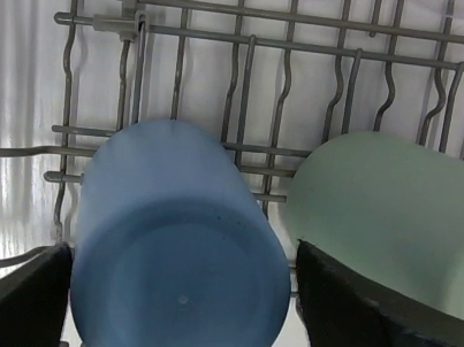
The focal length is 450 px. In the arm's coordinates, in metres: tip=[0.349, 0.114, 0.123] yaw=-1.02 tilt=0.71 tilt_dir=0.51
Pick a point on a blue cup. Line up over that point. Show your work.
Blue cup: at (181, 288)
Where the gripper would land: (182, 254)
Offset right in the picture ≈ -0.001 m
Offset up in the picture ≈ 0.000 m
Picture right, in the arm's axes = (cos(yaw), sin(yaw)) = (cos(-1.02), sin(-1.02)) = (0.523, -0.852)
Picture up, in the arm's axes = (-sin(yaw), cos(yaw)) = (0.852, 0.523)
Move = offset right * picture right + offset up * picture up = -0.001 * (0.523, -0.852) + 0.000 * (0.852, 0.523) = (-0.001, 0.001) m
Target = tip + move = (0.349, 0.114) + (-0.001, 0.001) = (0.348, 0.115) m
Distance to move = sqrt((-0.001)^2 + 0.001^2) = 0.001 m
Lined up already (within 0.02 m)? 0.001 < 0.02, so yes
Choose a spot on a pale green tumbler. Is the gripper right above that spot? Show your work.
Pale green tumbler: at (447, 231)
Where the gripper would land: (182, 254)
Offset right in the picture ≈ 0.079 m
Offset up in the picture ≈ 0.010 m
Picture right, in the arm's axes = (cos(yaw), sin(yaw)) = (cos(-1.02), sin(-1.02)) = (0.523, -0.852)
Picture up, in the arm's axes = (-sin(yaw), cos(yaw)) = (0.852, 0.523)
Move = offset right * picture right + offset up * picture up = 0.079 * (0.523, -0.852) + 0.010 * (0.852, 0.523) = (0.050, -0.062) m
Target = tip + move = (0.349, 0.114) + (0.050, -0.062) = (0.399, 0.052) m
Distance to move = sqrt(0.050^2 + (-0.062)^2) = 0.080 m
Lined up (within 0.02 m)? 0.080 >= 0.02, so no
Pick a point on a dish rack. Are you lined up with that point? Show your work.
Dish rack: at (135, 27)
Where the gripper would land: (182, 254)
Offset right in the picture ≈ -0.020 m
Offset up in the picture ≈ 0.091 m
Picture right, in the arm's axes = (cos(yaw), sin(yaw)) = (cos(-1.02), sin(-1.02)) = (0.523, -0.852)
Picture up, in the arm's axes = (-sin(yaw), cos(yaw)) = (0.852, 0.523)
Move = offset right * picture right + offset up * picture up = -0.020 * (0.523, -0.852) + 0.091 * (0.852, 0.523) = (0.067, 0.065) m
Target = tip + move = (0.349, 0.114) + (0.067, 0.065) = (0.416, 0.179) m
Distance to move = sqrt(0.067^2 + 0.065^2) = 0.093 m
Lined up (within 0.02 m)? 0.093 >= 0.02, so no
